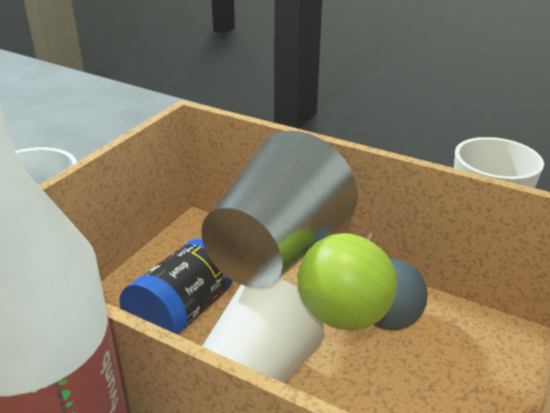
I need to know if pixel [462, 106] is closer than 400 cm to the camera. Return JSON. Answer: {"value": true}
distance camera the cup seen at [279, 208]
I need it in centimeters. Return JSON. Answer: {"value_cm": 39.9}
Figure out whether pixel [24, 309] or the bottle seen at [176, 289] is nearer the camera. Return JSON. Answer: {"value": "pixel [24, 309]"}
